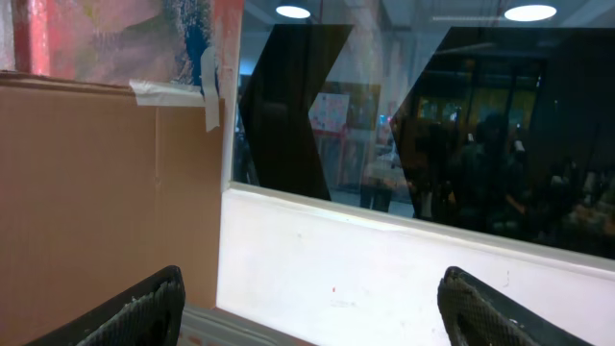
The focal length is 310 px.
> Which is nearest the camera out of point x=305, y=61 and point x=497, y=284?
point x=497, y=284
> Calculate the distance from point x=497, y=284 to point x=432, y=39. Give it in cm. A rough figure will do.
about 52cm
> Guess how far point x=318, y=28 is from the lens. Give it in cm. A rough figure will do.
about 72cm
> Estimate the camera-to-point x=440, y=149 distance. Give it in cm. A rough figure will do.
about 67cm
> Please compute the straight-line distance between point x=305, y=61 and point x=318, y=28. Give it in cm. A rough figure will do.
about 8cm
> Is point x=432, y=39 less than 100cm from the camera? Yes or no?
yes
